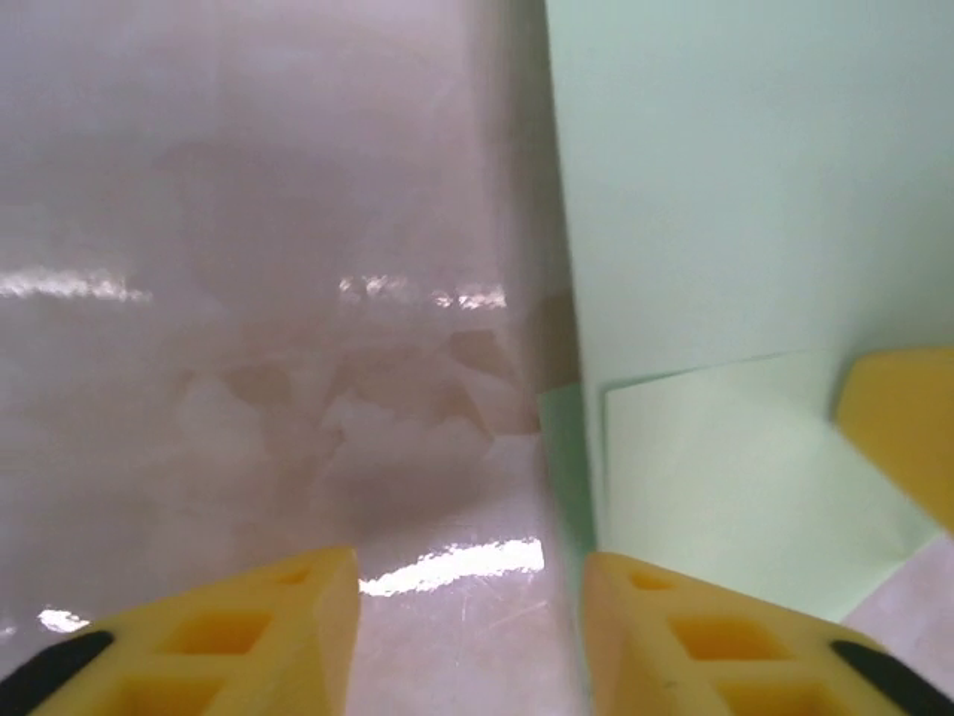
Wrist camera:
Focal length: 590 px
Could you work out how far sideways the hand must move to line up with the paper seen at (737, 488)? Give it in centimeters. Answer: 6 right
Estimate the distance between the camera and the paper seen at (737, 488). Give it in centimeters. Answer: 13
